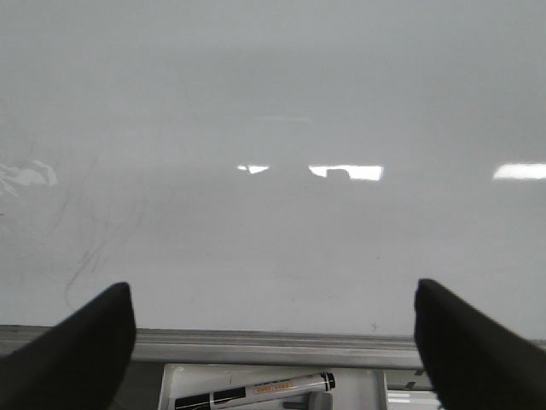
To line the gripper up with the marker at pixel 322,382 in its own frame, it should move 4.4 cm to the right and 21.8 cm down.
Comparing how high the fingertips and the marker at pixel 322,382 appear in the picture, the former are higher.
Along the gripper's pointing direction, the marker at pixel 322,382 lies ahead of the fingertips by 19.6 cm.
